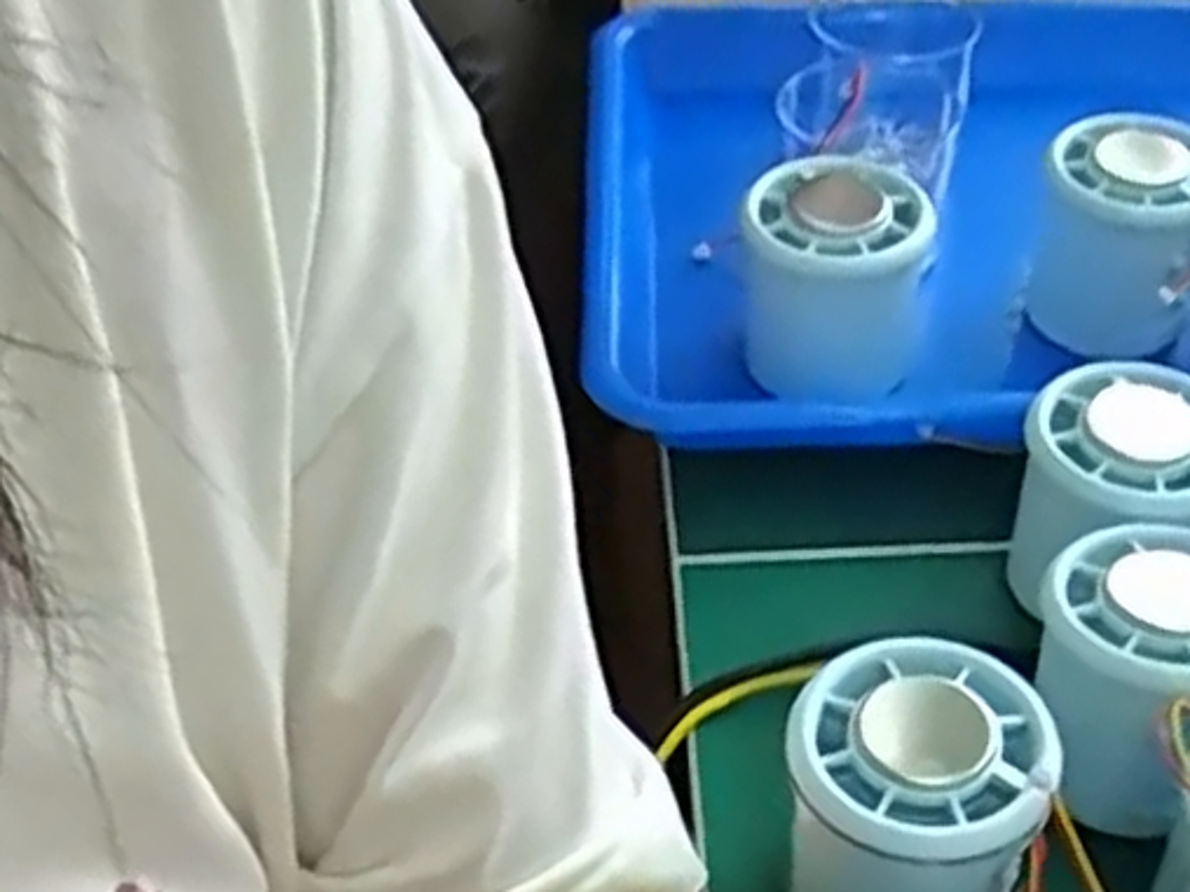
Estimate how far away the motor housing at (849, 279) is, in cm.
46.2
